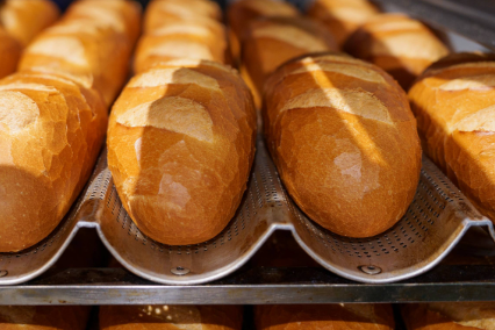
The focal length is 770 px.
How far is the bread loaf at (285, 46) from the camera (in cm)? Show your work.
Opposite edges: (244, 79), (321, 25)
Real size ≈ 8.2 cm
Size in the image = √((321 - 244)² + (79 - 25)²) = 94 px
Distance from the camera = focal length × real size / size in the image = 770 × 8.2 / 94 = 67.2 cm
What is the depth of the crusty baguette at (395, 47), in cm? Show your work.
Opposite edges: (342, 45), (449, 52)
Real size ≈ 9.1 cm
Size in the image = √((449 - 342)² + (52 - 45)²) = 107 px
Distance from the camera = focal length × real size / size in the image = 770 × 9.1 / 107 = 65.5 cm
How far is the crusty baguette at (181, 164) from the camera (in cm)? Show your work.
Opposite edges: (181, 60), (181, 246)
Real size ≈ 10.7 cm
Size in the image = 246 - 60 = 186 px
Distance from the camera = focal length × real size / size in the image = 770 × 10.7 / 186 = 44.3 cm
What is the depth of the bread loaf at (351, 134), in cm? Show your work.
Opposite edges: (341, 53), (341, 235)
Real size ≈ 10.6 cm
Size in the image = 235 - 53 = 182 px
Distance from the camera = focal length × real size / size in the image = 770 × 10.6 / 182 = 44.8 cm
